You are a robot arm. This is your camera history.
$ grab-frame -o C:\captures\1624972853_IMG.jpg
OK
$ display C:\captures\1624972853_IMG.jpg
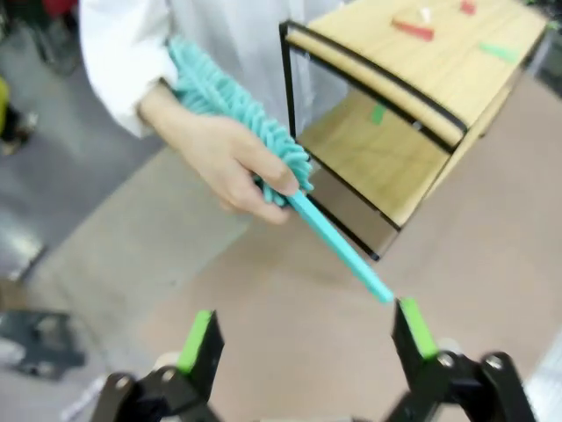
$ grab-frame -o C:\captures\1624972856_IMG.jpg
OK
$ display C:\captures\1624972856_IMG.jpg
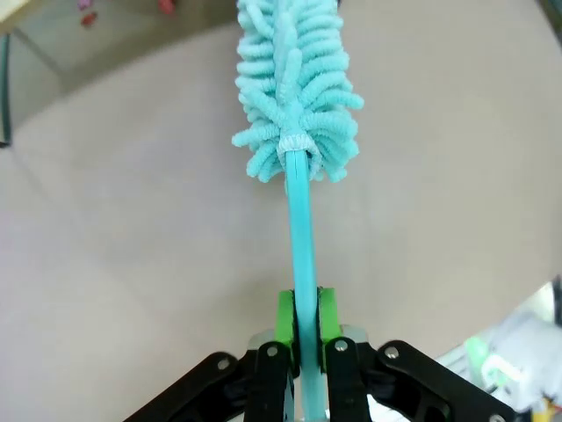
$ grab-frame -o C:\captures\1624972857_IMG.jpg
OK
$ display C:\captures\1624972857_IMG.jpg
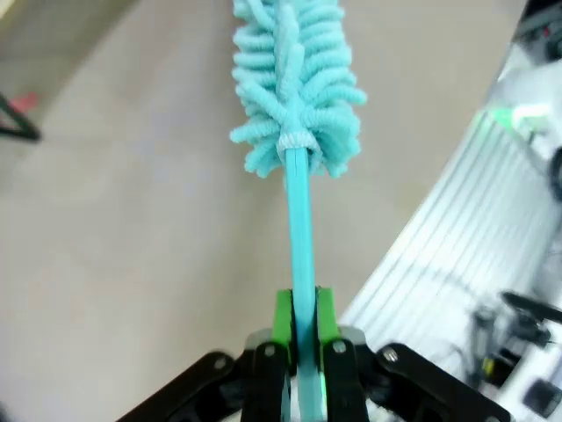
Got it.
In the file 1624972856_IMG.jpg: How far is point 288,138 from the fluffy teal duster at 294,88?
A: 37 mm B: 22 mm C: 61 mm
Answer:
B
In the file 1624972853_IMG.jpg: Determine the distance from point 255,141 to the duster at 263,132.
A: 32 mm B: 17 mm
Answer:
A
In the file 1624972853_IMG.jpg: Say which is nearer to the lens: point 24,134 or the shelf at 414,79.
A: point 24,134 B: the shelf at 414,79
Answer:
B
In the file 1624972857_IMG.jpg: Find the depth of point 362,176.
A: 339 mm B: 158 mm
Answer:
A
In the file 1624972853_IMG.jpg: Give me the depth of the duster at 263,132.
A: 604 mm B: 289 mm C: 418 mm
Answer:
B
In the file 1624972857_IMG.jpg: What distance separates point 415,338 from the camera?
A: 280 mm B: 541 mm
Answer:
B
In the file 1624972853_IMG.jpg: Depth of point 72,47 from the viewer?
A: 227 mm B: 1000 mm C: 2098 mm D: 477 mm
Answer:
C
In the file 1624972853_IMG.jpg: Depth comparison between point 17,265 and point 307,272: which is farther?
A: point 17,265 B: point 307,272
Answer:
A
